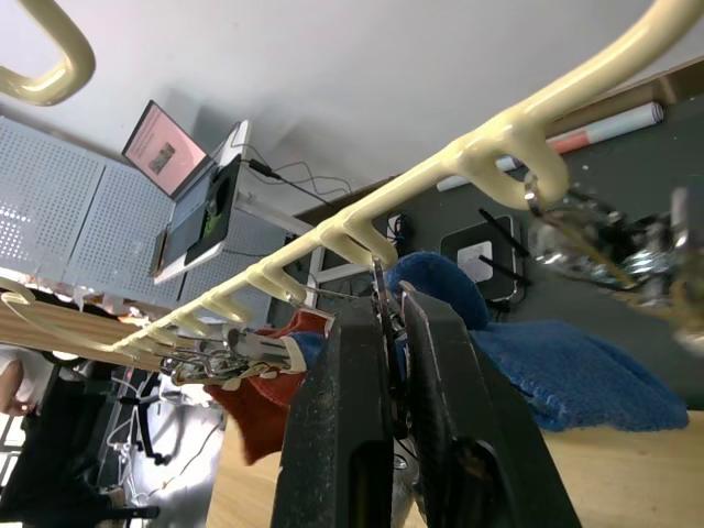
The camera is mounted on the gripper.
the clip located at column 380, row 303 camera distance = 9 cm
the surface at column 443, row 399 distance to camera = 6 cm
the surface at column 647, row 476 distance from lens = 25 cm
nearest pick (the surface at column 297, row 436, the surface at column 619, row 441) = the surface at column 297, row 436
